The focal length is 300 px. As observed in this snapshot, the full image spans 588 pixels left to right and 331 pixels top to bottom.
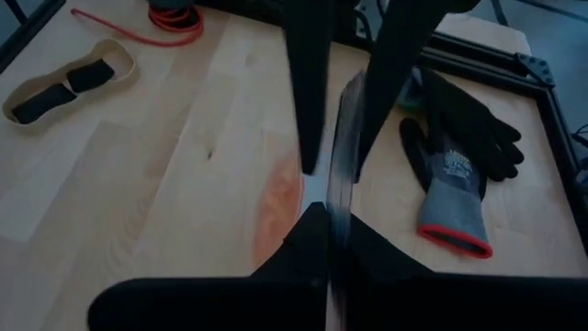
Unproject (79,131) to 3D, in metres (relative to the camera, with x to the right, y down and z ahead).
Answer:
(-0.231, -0.038, 0.313)

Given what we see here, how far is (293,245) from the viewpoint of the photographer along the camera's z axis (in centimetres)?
7.2

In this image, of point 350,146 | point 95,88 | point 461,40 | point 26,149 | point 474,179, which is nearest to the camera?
point 350,146

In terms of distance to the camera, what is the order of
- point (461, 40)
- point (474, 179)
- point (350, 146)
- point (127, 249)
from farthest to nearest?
point (461, 40), point (474, 179), point (127, 249), point (350, 146)

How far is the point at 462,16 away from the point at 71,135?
66.7 centimetres

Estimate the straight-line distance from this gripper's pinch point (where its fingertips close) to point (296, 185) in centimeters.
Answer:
22.5

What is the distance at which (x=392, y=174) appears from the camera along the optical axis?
0.369 metres

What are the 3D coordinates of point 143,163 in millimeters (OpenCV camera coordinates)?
(-161, -4, 311)

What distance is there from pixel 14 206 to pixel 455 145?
487mm

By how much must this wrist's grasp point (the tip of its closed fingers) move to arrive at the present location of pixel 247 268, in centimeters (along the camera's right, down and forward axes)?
(-5.8, 7.8, 17.4)

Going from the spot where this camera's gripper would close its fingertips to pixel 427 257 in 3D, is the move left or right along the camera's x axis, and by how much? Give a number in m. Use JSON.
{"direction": "right", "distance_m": 0.132}

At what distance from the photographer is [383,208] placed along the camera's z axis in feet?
1.127

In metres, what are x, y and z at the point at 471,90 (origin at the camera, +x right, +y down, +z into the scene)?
(0.280, -0.122, 0.475)

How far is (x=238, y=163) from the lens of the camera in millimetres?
333

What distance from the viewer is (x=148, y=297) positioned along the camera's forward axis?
0.114 ft

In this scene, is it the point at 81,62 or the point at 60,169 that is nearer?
the point at 60,169

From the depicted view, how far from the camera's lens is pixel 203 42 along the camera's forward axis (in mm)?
407

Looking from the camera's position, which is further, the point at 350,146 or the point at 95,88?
the point at 95,88

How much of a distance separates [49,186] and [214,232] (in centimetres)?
16.2

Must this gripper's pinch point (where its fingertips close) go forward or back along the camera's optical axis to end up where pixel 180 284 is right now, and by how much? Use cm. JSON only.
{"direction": "back", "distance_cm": 7.4}

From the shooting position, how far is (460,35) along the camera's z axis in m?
0.534

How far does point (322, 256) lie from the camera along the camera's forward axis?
6.7 centimetres

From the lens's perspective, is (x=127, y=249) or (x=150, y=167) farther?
(x=150, y=167)

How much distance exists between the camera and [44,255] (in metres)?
0.254

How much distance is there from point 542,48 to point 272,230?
2.694m

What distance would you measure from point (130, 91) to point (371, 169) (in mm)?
302

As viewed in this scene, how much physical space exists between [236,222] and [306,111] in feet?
0.765
